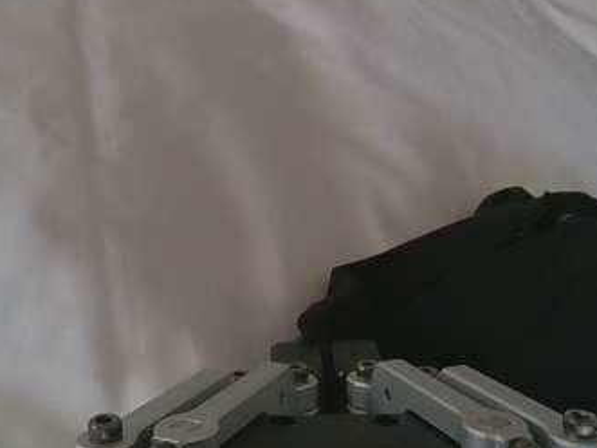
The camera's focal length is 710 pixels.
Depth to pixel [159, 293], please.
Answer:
It's roughly 19.8 cm from the lens.
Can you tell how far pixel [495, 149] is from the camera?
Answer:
Pixel [495, 149] sits about 35.1 cm away.
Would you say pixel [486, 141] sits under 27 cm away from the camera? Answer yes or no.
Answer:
no
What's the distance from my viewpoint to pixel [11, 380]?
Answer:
16.9 cm from the camera.
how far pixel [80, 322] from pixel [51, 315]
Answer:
~0.8 cm
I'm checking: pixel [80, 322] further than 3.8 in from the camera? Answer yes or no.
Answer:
yes
